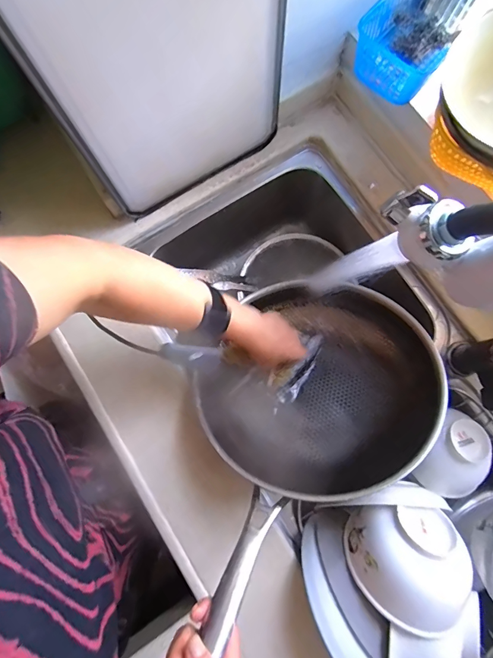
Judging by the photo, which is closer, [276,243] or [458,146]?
[458,146]

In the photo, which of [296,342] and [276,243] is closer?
[296,342]

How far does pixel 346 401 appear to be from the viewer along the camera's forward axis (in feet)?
1.741

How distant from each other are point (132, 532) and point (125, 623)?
0.432 feet

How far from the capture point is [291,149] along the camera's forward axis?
1.885 feet

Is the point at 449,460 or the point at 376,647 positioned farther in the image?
the point at 449,460

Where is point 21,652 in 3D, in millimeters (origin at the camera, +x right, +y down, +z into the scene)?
(-112, 161, 195)

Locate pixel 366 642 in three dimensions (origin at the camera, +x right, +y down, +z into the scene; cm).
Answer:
(13.8, 35.3, 42.2)

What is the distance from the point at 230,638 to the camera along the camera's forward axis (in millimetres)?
329

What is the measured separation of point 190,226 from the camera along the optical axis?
0.580m

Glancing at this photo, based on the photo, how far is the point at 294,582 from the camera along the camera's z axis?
469 mm

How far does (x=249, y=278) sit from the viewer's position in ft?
2.207

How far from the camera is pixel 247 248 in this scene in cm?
76.4

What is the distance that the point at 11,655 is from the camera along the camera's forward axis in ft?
0.624

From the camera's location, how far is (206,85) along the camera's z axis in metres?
0.410

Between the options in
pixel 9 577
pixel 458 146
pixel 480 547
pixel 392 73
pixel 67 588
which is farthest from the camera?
pixel 480 547

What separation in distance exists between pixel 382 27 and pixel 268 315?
0.449 meters

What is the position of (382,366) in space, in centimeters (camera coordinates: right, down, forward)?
(20.9, 5.6, 53.8)

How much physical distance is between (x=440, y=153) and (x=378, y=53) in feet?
0.511

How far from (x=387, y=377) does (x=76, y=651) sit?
0.443 meters

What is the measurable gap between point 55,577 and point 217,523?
270 millimetres

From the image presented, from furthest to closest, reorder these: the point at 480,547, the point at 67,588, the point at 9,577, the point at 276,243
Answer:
the point at 276,243
the point at 480,547
the point at 67,588
the point at 9,577

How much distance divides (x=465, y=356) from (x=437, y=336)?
0.061 metres
